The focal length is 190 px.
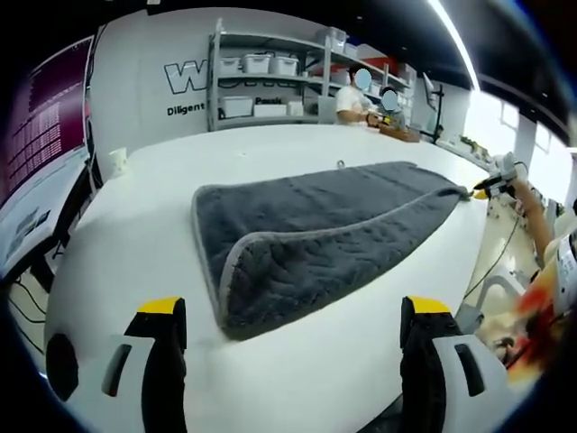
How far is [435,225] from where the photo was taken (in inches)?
10.69

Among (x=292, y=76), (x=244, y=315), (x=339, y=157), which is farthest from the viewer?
(x=292, y=76)

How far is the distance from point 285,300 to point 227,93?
2834mm

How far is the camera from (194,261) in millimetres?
198

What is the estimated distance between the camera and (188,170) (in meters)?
0.44

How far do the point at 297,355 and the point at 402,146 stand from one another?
1134 millimetres

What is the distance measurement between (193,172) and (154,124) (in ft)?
7.63

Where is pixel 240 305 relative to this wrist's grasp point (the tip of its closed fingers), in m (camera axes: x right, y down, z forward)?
(-0.040, 0.022, 0.015)

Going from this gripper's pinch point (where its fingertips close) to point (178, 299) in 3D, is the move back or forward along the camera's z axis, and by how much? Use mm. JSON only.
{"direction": "back", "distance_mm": 37}

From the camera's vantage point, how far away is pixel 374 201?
320 mm

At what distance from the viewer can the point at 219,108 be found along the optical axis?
202.6 cm

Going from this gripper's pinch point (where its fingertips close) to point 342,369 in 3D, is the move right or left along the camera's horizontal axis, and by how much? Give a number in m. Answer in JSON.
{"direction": "right", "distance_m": 0.042}

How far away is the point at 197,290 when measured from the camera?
0.17 m

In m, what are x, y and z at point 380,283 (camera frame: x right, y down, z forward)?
(0.095, 0.073, 0.184)

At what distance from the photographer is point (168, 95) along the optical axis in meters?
1.71

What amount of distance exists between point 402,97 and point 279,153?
4.50 metres

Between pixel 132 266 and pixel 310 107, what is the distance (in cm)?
332.1

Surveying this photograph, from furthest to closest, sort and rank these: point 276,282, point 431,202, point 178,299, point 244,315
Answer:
1. point 431,202
2. point 276,282
3. point 244,315
4. point 178,299

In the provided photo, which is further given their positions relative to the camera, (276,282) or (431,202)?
(431,202)

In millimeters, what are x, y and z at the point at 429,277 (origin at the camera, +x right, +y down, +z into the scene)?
(172, 76, 185)

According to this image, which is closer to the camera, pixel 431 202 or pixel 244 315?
pixel 244 315

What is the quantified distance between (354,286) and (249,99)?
2.52 meters

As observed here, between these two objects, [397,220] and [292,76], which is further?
[292,76]

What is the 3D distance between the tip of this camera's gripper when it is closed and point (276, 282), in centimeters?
4.7

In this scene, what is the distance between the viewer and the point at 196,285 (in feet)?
0.56

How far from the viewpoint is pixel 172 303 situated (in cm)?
8.1

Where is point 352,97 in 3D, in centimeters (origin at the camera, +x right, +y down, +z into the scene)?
(54.1, -105.8, 141.1)
